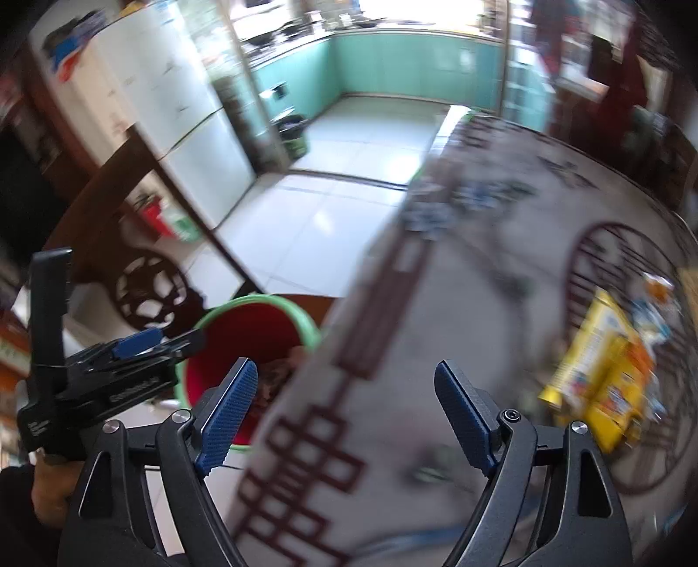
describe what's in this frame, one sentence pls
A gripper's jaws over a patterned tabletop with yellow packets on it, with a second hand-held gripper at left and a tiled kitchen in the background.
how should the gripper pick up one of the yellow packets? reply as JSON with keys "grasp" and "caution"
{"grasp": "pinch one packet across its narrow width", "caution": "close gently, and avoid dragging the other packets along"}
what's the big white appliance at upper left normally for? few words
keeping food cold
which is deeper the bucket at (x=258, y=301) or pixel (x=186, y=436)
The bucket at (x=258, y=301) is deeper.
